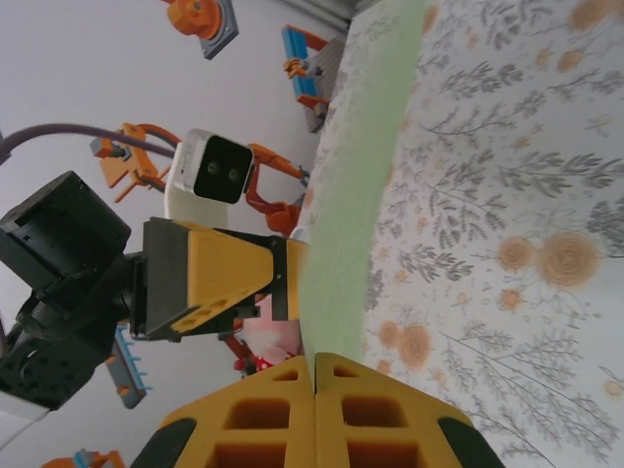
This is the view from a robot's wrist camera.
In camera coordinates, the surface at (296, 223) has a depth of 31.5 inches.
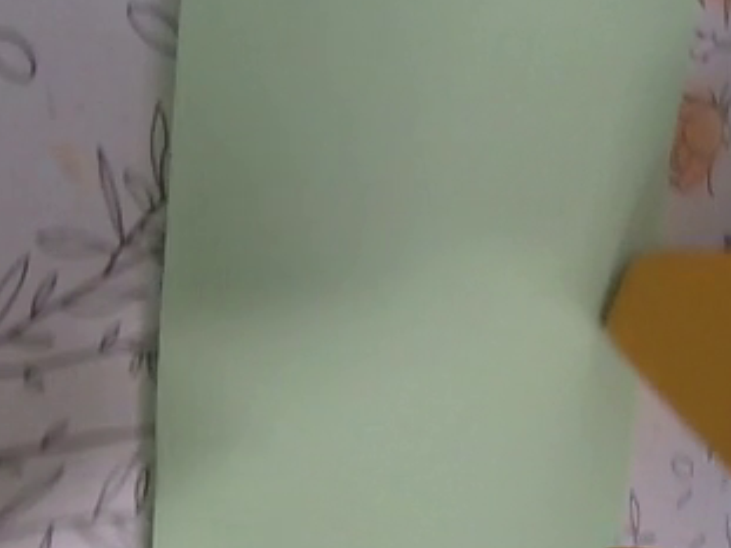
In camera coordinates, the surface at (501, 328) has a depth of 5.7 inches.
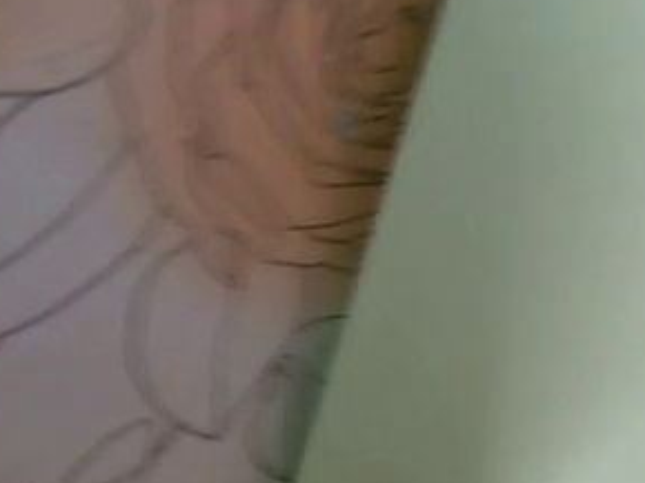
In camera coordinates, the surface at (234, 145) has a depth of 2.6 inches.
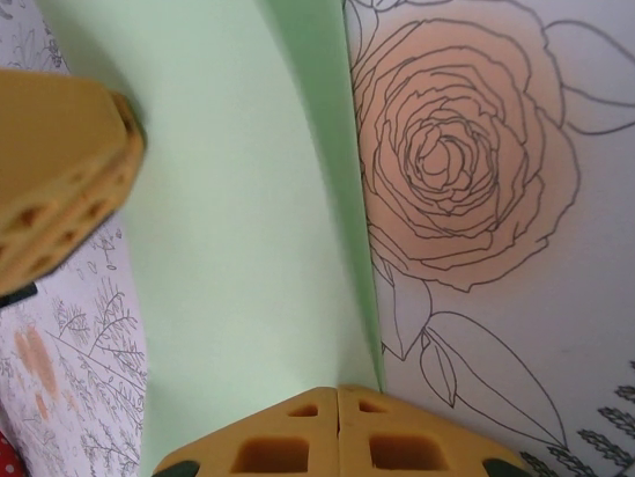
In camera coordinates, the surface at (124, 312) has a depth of 6.4 inches.
